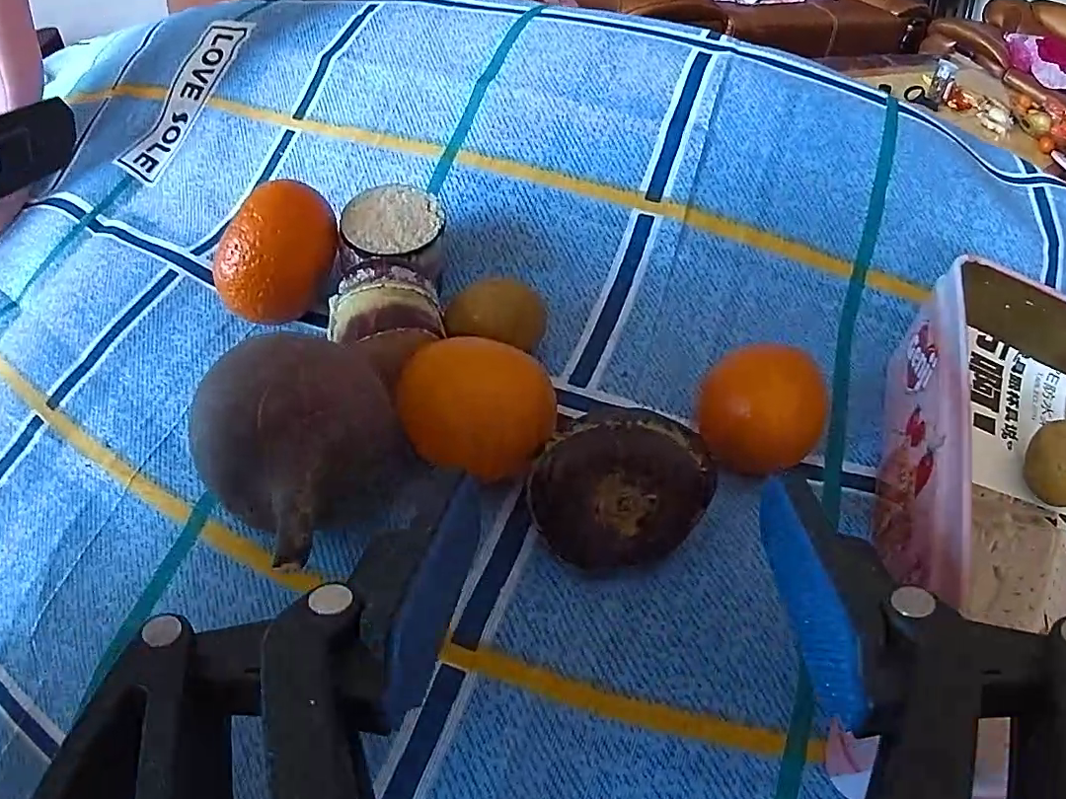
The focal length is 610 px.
Q: Look at the dark brown fruit located at (622, 482). Is the blue checked cloth located at (688, 188) farther from the camera than that, or closer?
A: farther
Q: If the blue checked cloth located at (688, 188) were slid to the dark brown fruit located at (622, 482), which way would it move in the image, down or up?
A: down
Q: Is the gripper opening of 0.06 metres wide enough to fit around the dark brown fruit located at (622, 482)? Write 1 for yes and 0 for no.
A: 1
